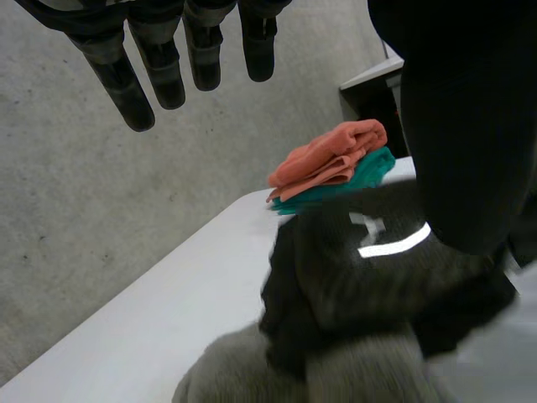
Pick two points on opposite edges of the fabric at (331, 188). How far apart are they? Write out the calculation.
Physical span: about 25.9 cm
Opposite edges: (279, 214), (394, 159)
Span in the image = sqrt((394 - 279)^2 + (214 - 159)^2) = 127 px
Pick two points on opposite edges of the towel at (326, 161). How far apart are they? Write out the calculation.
Physical span: about 25.4 cm
Opposite edges: (274, 191), (384, 129)
Span in the image = sqrt((384 - 274)^2 + (191 - 129)^2) = 126 px
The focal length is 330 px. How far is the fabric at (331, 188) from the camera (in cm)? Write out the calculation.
Depth = focal length * physical span / span in the image = 330 * 25.9 / 127 = 67.3 cm
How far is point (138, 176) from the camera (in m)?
0.731
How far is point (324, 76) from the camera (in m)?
1.563
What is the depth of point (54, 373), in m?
0.468
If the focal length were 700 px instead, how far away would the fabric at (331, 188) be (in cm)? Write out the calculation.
Depth = focal length * physical span / span in the image = 700 * 25.9 / 127 = 142.8 cm
